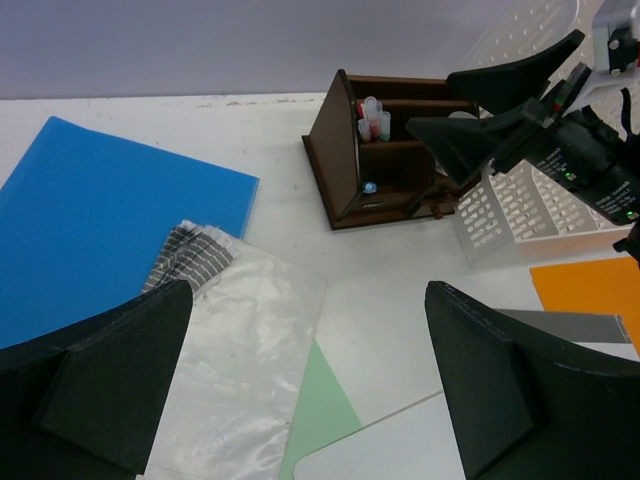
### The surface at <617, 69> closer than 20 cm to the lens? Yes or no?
No.

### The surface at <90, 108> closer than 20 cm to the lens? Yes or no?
No.

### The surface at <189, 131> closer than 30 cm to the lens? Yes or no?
No.

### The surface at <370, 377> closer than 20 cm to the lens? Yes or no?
No.

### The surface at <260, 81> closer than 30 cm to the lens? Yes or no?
No.

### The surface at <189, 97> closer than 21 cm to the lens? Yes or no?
No.

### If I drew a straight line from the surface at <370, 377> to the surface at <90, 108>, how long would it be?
45.5 cm.

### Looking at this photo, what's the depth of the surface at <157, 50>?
44.6 cm.

